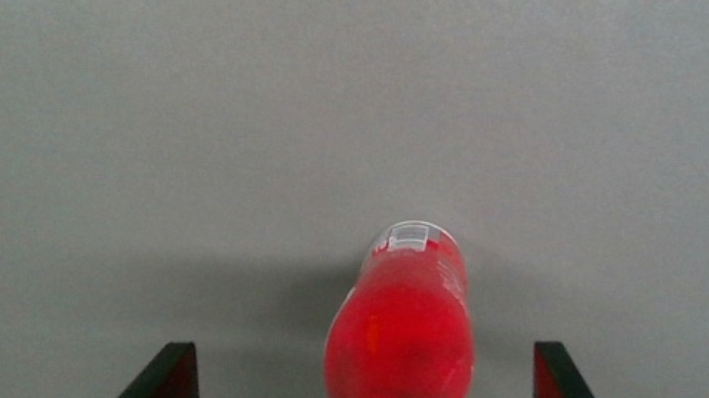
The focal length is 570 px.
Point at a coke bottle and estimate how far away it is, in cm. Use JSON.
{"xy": [400, 372], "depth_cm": 15.2}
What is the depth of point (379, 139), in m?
0.295
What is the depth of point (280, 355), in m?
0.311
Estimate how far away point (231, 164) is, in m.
0.301
